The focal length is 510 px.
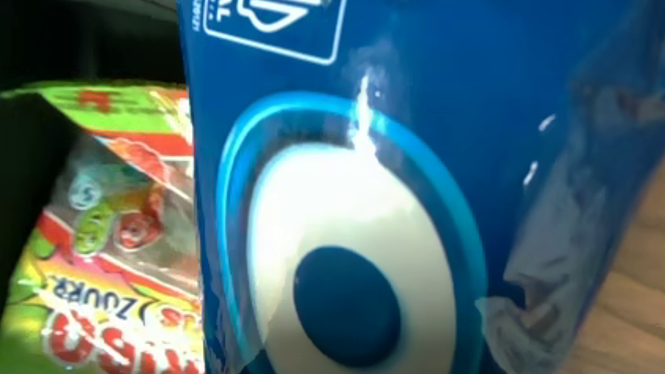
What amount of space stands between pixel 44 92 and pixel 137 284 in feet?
0.258

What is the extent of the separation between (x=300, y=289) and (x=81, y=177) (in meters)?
0.173

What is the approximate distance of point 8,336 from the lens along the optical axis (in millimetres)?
211

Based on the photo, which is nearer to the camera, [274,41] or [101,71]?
[274,41]

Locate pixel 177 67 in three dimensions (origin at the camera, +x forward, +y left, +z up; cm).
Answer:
(20.8, 6.2, 4.8)

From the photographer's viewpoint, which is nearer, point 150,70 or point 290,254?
point 290,254

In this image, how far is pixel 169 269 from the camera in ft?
0.637

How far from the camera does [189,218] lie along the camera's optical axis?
194 millimetres

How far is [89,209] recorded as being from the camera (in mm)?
201

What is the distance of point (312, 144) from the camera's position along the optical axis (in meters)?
0.061

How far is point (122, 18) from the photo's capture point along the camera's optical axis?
210 mm

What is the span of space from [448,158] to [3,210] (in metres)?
0.204

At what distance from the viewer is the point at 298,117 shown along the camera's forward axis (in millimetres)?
61

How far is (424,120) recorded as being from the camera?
57 mm

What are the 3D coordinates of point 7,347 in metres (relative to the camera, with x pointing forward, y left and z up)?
(0.210, 0.133, -0.066)

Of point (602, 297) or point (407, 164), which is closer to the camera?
point (407, 164)
